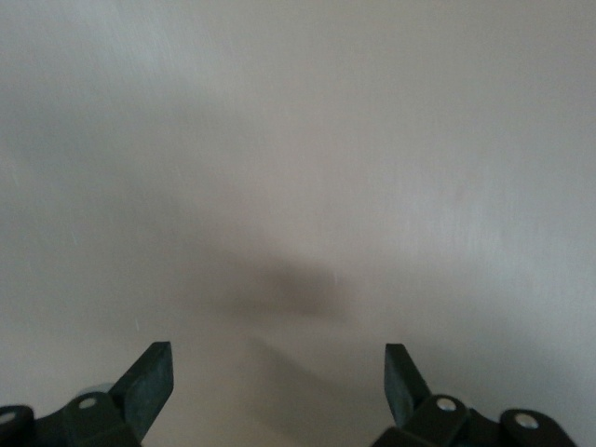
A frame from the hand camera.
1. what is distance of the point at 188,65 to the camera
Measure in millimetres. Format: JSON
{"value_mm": 182}
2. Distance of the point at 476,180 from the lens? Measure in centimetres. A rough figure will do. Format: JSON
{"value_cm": 19}
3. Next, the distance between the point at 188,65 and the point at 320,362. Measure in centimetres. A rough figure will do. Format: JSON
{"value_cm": 18}
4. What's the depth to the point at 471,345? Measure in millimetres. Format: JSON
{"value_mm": 207}
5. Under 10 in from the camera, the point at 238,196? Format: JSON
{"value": true}
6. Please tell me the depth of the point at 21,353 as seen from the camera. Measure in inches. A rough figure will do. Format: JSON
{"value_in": 8}
